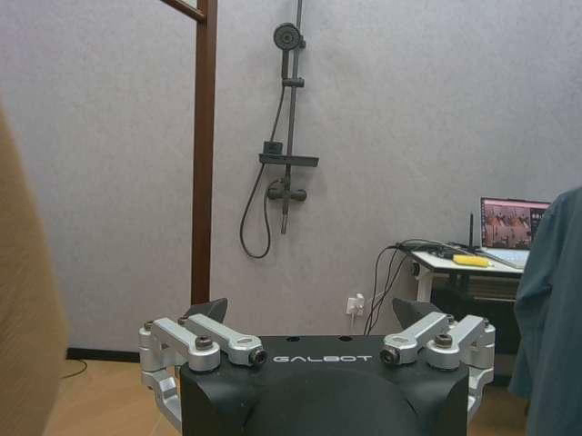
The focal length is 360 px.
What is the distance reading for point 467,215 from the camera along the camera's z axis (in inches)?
70.72

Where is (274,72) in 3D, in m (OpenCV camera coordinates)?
(-0.086, -0.727, 1.722)

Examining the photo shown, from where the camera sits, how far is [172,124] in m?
1.759

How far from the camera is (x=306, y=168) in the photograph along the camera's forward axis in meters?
1.776

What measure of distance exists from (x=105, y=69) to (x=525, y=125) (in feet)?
6.767

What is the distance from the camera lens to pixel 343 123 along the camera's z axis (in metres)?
1.747

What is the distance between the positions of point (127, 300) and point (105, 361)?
358mm

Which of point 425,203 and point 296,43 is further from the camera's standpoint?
point 425,203

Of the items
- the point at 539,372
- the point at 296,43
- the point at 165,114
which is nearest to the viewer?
the point at 539,372

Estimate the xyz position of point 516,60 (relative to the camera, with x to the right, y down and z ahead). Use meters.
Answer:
(1.072, -0.781, 1.703)

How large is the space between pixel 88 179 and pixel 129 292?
2.016ft

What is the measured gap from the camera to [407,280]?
1815 mm

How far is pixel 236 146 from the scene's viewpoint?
69.50 inches

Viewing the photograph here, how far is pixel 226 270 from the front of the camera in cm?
183.9

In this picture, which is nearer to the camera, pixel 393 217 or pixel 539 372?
pixel 539 372

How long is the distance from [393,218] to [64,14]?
73.89 inches

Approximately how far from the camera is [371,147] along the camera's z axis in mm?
1761

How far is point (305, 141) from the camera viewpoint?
1.760 metres

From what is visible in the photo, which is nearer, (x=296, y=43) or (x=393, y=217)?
(x=296, y=43)

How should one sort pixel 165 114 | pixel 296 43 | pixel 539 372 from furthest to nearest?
pixel 165 114 > pixel 296 43 > pixel 539 372

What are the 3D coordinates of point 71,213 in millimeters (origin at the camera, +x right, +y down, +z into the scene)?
(-1125, -53, 1822)

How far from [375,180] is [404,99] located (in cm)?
41.1

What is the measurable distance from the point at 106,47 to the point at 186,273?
1.172m
